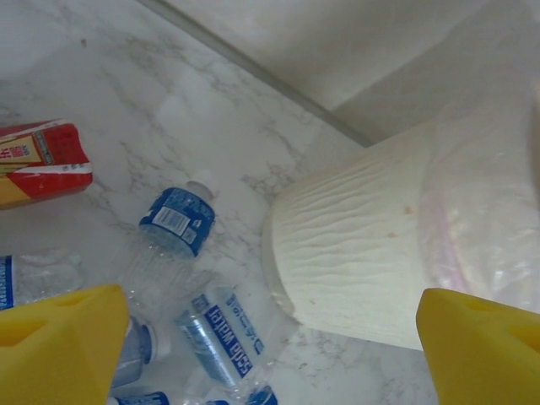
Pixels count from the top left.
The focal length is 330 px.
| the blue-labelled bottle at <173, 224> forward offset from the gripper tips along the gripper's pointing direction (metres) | 0.18 |
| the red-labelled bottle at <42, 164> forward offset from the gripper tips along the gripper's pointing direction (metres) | 0.16 |
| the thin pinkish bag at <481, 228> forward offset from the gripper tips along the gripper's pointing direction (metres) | 0.11 |
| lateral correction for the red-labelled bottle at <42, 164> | left |
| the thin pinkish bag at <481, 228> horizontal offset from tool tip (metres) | right by 0.14 |
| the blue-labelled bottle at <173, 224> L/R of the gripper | left |
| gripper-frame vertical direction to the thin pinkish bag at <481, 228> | down |
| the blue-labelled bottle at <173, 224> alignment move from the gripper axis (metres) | left by 0.09, down by 0.09 |
